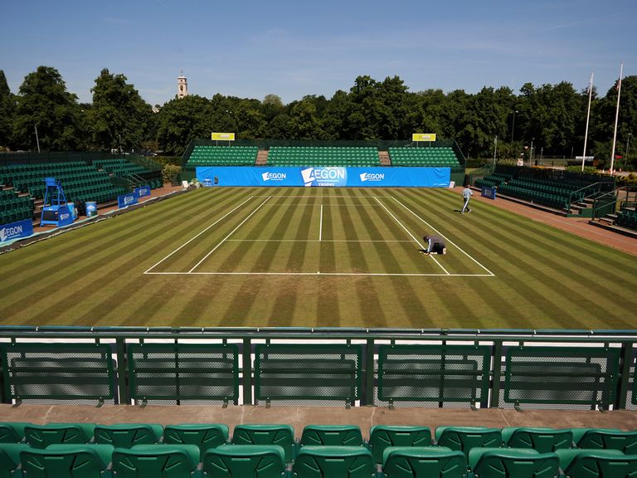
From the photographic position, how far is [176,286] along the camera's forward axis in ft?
58.3

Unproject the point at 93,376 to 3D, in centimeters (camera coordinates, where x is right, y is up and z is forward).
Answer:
(-378, -231, 762)

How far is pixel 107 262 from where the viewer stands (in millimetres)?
21297

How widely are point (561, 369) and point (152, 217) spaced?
1220 inches

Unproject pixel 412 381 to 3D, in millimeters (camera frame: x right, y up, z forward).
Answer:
(1581, -2389, 7625)

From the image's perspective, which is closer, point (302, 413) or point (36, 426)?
point (36, 426)

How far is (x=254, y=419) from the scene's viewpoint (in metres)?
7.20

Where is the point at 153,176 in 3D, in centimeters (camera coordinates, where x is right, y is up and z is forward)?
(-2037, 771, 5591)

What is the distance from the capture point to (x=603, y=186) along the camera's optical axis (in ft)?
118

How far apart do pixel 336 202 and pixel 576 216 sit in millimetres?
19619

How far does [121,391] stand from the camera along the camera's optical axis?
7672mm

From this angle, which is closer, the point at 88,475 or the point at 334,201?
the point at 88,475

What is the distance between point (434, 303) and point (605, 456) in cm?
1156

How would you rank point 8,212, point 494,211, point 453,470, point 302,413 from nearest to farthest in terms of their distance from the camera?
point 453,470
point 302,413
point 8,212
point 494,211

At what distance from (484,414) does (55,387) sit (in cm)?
720

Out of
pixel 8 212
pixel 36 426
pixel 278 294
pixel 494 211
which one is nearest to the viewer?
pixel 36 426

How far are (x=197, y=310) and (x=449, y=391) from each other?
9.73m

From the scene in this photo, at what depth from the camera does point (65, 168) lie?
42.8 m

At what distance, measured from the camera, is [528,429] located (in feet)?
17.6

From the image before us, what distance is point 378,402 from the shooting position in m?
7.70

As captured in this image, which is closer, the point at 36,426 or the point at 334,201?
the point at 36,426

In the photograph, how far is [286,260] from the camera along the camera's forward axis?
71.8ft

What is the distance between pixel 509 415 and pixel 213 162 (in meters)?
59.5
